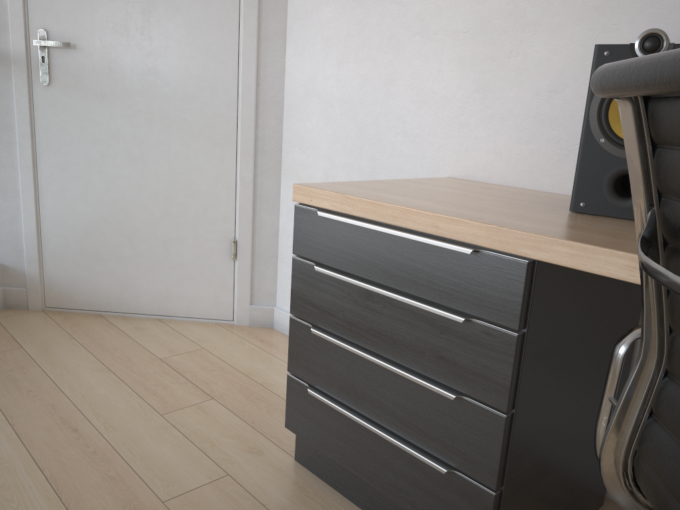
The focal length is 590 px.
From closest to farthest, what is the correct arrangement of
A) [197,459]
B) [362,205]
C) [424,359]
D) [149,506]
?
1. [424,359]
2. [362,205]
3. [149,506]
4. [197,459]

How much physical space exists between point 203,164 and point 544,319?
1709 millimetres

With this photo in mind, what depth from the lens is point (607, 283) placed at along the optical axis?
1.19m

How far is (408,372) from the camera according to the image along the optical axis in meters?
1.17

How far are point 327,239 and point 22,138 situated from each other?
1714mm

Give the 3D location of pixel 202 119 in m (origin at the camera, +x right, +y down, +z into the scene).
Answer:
(-0.55, -0.54, 2.35)

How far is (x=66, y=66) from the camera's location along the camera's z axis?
91.7 inches

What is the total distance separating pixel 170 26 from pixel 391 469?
1851 mm

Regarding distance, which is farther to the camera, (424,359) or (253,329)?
(253,329)

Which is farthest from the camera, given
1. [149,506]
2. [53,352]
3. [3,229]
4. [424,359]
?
[3,229]

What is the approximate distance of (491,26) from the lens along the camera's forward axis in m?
1.62

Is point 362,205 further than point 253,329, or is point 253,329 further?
point 253,329

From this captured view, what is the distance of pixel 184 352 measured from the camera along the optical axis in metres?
2.23

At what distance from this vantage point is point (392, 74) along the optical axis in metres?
1.90

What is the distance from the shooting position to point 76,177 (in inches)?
95.7

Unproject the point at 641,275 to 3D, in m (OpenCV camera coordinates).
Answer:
(0.37, 0.03, 0.73)

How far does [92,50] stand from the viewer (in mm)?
2310

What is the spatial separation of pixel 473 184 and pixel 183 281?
1.41m

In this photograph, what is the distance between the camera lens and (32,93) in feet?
7.76

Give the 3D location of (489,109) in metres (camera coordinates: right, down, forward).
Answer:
(0.42, -0.41, 1.66)

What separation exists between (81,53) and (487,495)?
2168mm

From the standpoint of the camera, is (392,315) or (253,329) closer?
(392,315)

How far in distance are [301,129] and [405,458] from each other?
141cm
